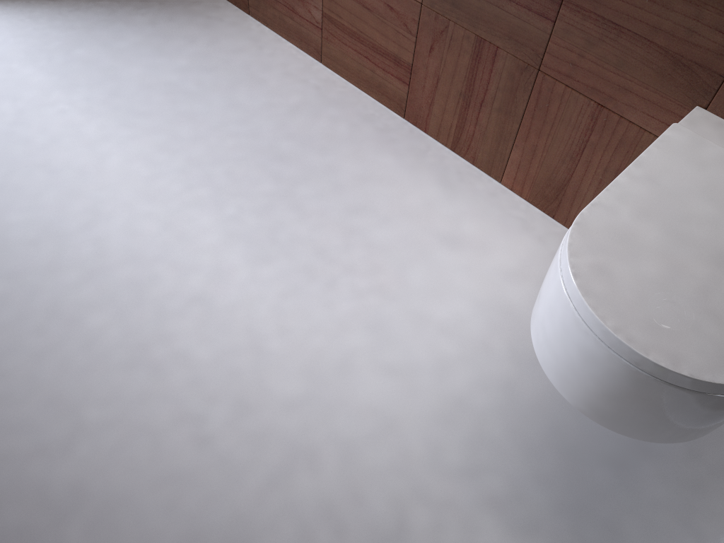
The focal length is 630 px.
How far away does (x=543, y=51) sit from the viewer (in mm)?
1232

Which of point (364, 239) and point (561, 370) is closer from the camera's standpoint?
point (561, 370)

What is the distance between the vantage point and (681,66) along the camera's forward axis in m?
1.06

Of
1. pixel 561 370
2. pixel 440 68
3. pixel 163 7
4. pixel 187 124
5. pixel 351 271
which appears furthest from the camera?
pixel 163 7

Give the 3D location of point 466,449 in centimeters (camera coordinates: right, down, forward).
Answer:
(18, 31, 110)

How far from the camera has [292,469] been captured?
105 cm

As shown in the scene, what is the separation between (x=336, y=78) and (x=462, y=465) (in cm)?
111

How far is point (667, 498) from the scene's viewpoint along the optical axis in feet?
3.51

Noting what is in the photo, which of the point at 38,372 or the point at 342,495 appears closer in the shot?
the point at 342,495

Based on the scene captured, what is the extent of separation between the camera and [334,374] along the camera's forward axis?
1.17 metres

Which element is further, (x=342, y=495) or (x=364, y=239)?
(x=364, y=239)

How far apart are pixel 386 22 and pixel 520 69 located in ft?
1.24

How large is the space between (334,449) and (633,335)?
1.81ft

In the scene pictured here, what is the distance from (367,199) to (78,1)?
1.15 m

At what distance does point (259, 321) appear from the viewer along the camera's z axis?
1.23m

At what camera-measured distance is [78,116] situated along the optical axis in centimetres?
156

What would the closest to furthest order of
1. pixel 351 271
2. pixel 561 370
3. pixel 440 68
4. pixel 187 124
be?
pixel 561 370 → pixel 351 271 → pixel 440 68 → pixel 187 124

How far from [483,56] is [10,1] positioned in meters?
1.42

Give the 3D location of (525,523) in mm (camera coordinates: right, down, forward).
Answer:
(268, 413, 1026)

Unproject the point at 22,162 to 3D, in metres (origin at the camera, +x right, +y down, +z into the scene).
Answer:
(-0.78, -0.25, 1.45)

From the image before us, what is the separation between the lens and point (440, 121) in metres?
1.54

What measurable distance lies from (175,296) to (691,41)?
3.38 ft

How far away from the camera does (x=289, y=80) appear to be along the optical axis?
1704 millimetres
